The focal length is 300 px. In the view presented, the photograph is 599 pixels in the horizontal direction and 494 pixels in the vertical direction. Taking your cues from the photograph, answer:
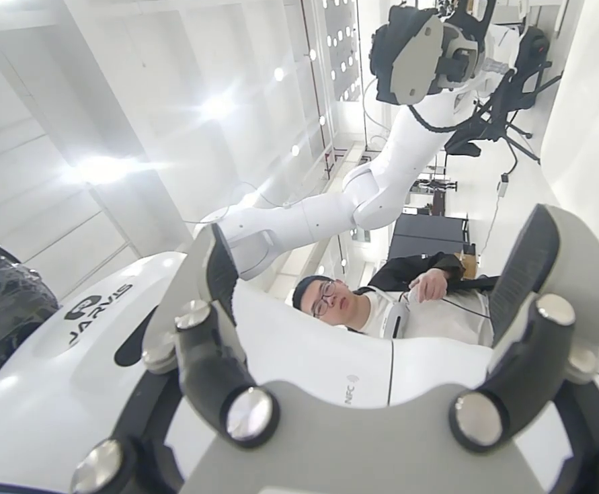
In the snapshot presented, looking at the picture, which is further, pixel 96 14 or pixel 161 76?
pixel 161 76

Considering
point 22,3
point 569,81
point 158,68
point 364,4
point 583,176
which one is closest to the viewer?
point 583,176

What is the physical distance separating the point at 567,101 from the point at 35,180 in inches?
173.82

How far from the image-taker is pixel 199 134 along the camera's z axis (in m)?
4.320

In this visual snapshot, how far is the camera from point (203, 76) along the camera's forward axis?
4.120 metres

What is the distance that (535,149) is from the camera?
82.82 inches

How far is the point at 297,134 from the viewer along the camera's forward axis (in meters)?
5.670

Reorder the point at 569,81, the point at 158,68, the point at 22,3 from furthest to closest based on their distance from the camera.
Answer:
the point at 158,68
the point at 22,3
the point at 569,81

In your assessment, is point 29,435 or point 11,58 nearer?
point 29,435

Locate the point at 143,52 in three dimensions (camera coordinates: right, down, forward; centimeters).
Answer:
(-172.8, -224.2, 359.0)

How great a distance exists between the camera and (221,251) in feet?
0.379

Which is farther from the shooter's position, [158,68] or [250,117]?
[250,117]

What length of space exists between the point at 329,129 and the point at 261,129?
1.707m

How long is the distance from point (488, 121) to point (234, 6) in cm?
413.2

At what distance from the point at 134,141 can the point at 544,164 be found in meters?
4.220

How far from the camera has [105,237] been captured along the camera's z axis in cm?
419.0

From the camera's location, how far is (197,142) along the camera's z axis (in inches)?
169.98

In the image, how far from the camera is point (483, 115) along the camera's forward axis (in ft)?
7.127

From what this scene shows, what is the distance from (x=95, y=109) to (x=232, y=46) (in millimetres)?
1950

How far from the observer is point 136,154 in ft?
12.861

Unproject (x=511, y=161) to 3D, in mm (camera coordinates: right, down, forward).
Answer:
(2229, -887, 2661)

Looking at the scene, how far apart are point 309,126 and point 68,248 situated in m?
4.115

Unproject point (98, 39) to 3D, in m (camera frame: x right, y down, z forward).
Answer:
(-1.986, -2.129, 3.289)
